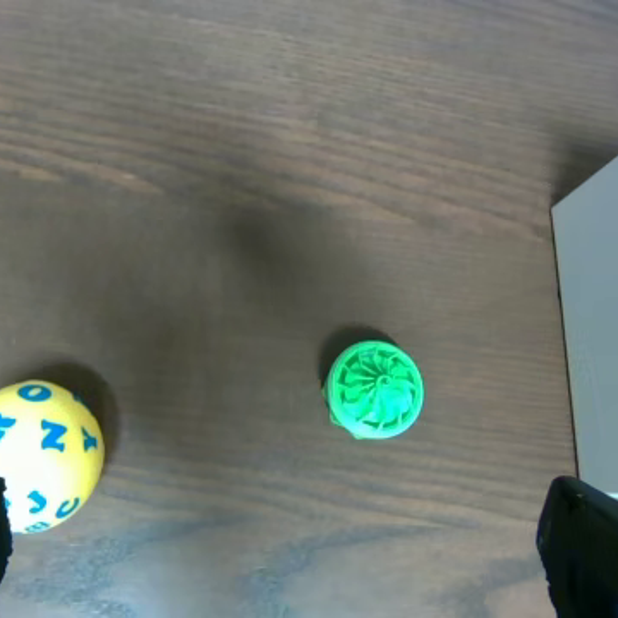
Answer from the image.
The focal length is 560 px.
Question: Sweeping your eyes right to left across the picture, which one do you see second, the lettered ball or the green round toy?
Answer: the lettered ball

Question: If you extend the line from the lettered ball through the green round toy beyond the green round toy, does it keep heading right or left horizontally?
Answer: right

